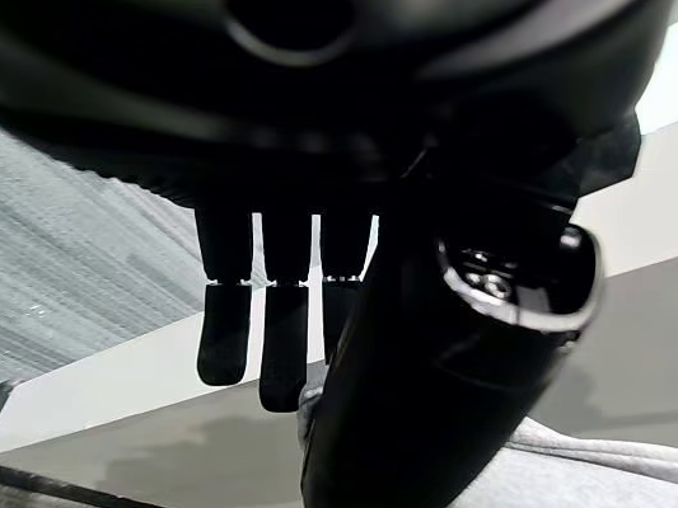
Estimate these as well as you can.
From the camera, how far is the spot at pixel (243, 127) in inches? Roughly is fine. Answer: Approximately 2 inches
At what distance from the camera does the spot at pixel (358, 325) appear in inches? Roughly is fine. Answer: Approximately 3 inches
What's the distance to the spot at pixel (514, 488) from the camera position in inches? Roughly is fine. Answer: Approximately 4 inches
